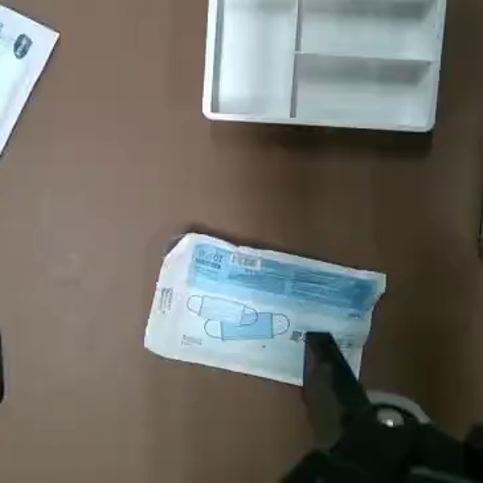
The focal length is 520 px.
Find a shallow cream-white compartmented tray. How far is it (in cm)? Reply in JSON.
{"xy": [303, 52], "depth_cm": 54.0}
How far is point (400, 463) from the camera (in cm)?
8.3
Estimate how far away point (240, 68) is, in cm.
54.6
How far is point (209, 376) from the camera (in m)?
0.581
